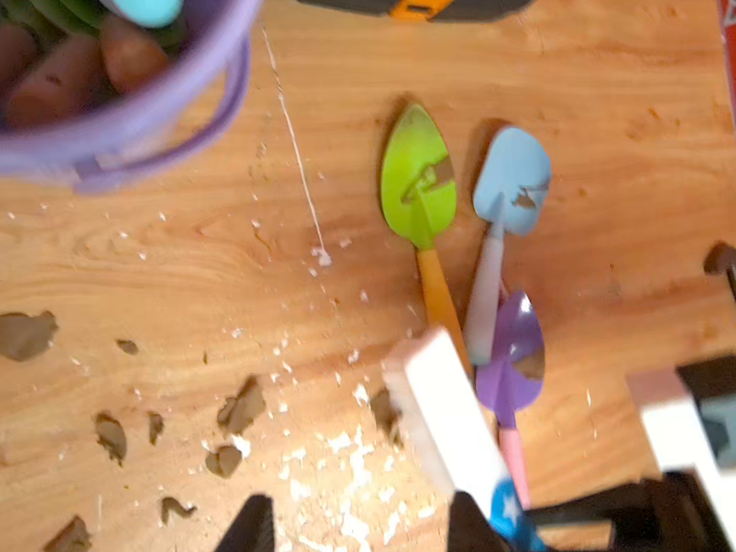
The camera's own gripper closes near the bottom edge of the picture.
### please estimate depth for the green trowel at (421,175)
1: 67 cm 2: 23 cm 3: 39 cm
3

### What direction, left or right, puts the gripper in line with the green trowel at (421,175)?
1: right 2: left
1

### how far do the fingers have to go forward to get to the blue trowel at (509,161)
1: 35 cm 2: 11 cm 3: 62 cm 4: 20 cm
1

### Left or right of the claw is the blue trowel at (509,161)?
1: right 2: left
1

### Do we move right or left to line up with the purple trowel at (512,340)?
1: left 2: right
2

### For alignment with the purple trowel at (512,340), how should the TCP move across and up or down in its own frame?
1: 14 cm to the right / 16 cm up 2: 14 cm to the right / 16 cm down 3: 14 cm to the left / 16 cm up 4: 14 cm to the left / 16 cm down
2

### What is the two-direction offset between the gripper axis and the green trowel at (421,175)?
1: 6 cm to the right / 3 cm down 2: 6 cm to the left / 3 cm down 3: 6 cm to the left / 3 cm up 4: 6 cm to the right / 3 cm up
1

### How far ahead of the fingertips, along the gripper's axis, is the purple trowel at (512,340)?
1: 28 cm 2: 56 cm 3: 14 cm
1

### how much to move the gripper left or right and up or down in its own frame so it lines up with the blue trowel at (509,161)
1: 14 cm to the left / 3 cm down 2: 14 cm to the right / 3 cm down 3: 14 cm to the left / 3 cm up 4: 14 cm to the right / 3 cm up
2

